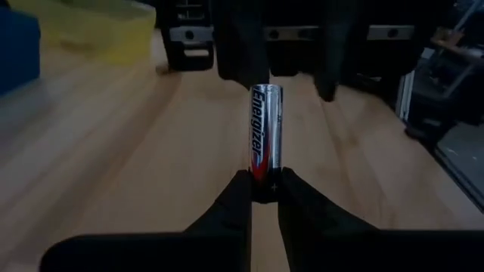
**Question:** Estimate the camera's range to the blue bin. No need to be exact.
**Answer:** approximately 0.26 meters

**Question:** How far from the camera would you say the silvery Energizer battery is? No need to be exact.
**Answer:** approximately 0.10 meters

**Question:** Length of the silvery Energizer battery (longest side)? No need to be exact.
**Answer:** approximately 0.04 meters

